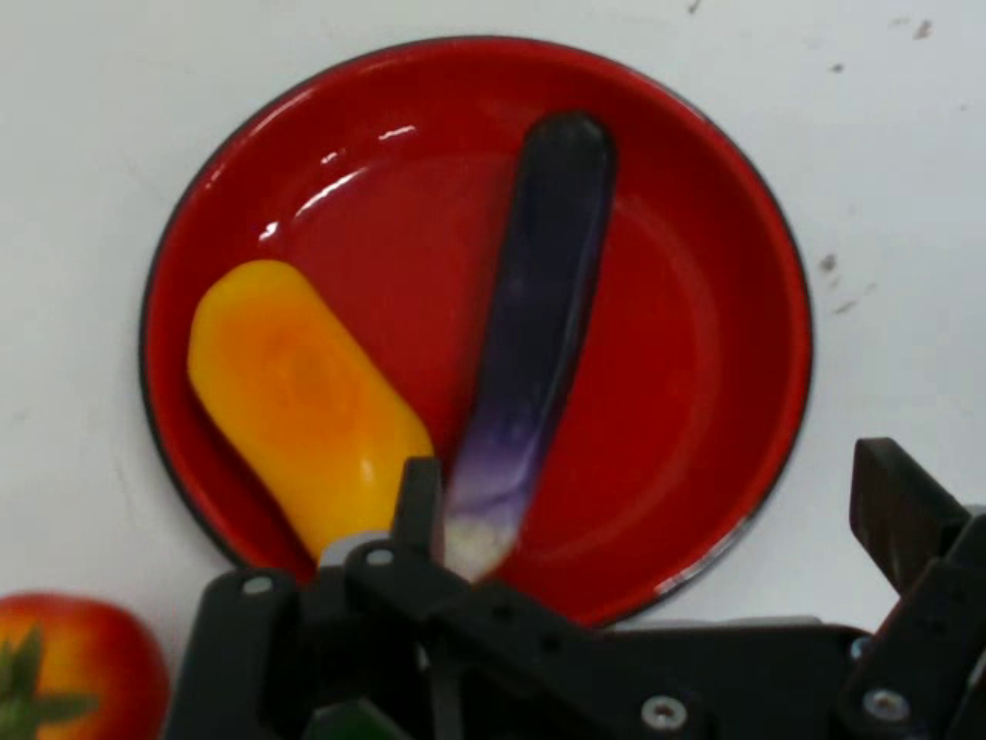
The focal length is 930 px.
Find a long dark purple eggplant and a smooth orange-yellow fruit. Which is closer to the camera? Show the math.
Long dark purple eggplant: pixel (566, 170), depth ≈ 34.2 cm
Smooth orange-yellow fruit: pixel (285, 381), depth ≈ 31.1 cm
Comparison: 31.1 < 34.2
Closer: smooth orange-yellow fruit
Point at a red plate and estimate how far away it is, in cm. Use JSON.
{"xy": [372, 176], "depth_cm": 38.2}
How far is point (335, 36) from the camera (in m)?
0.42
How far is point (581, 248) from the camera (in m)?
0.33
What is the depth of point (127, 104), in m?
0.40
